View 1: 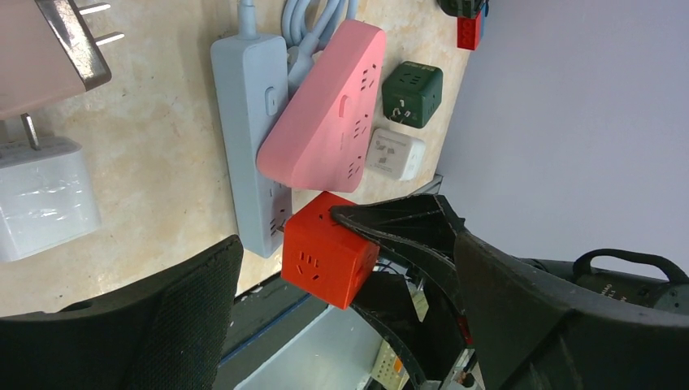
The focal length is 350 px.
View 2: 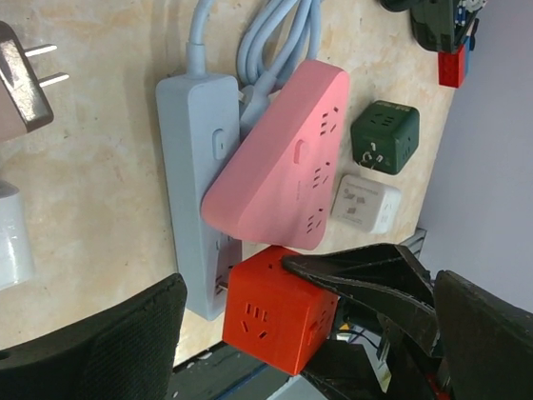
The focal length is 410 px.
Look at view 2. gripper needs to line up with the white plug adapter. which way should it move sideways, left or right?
Right
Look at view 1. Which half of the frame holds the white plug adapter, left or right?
Left
